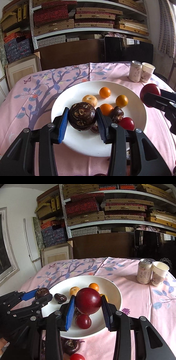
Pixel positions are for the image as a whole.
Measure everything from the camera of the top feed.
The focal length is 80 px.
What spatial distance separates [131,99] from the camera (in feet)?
0.792

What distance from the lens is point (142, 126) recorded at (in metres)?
0.149

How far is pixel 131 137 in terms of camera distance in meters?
0.064

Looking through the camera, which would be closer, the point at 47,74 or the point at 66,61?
the point at 47,74

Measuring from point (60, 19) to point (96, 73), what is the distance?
2.848ft

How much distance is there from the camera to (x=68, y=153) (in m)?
0.136

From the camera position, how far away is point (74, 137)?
6.26 inches

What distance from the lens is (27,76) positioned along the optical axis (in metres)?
0.463

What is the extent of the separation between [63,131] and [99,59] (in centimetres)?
111.4

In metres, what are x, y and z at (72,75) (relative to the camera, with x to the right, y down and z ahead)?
(-0.081, -0.065, 0.420)

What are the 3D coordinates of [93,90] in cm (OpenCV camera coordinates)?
(1.9, 0.8, 29.9)

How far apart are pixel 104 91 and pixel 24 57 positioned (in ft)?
3.916

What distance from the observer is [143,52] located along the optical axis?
105.2 centimetres

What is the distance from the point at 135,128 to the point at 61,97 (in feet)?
0.738

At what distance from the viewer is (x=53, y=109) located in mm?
198

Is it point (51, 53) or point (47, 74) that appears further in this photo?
point (51, 53)

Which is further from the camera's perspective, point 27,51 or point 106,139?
point 27,51
